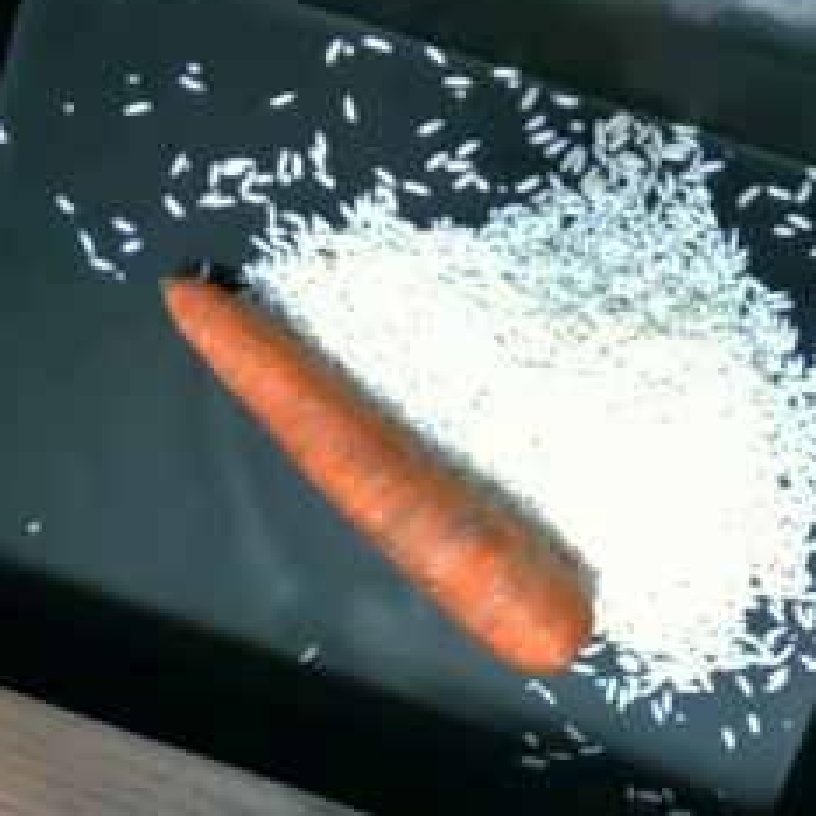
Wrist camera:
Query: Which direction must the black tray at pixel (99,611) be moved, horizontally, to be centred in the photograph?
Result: Right
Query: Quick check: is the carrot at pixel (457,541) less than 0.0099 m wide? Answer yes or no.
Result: No
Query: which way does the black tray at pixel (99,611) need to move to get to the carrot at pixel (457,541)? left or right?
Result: Right
